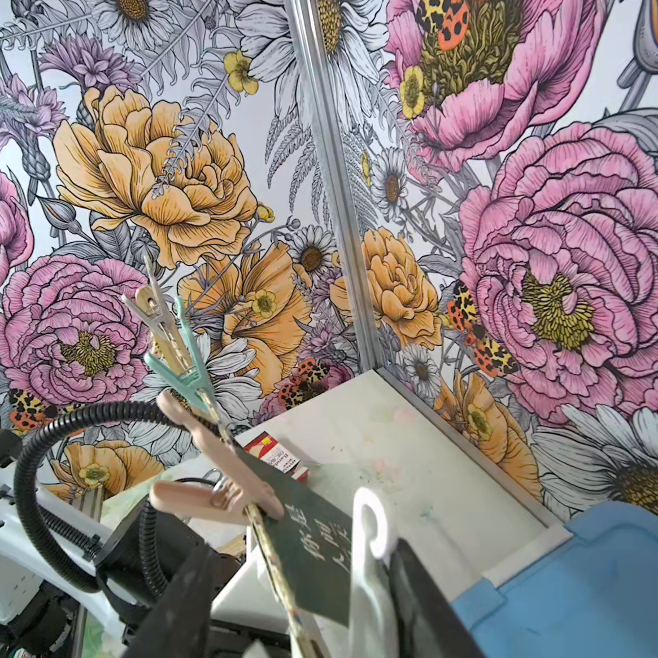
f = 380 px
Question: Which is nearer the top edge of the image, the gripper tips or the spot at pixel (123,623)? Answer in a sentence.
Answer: The gripper tips are closer to the top edge than the spot at pixel (123,623).

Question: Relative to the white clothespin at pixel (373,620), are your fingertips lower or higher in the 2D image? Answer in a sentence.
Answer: In the 2D image, the fingertips appear higher than the white clothespin at pixel (373,620).

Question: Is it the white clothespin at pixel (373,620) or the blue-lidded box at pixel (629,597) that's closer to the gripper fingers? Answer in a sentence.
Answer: Of the blue-lidded box and the white clothespin at pixel (373,620), the fingertips are closer to the white clothespin.

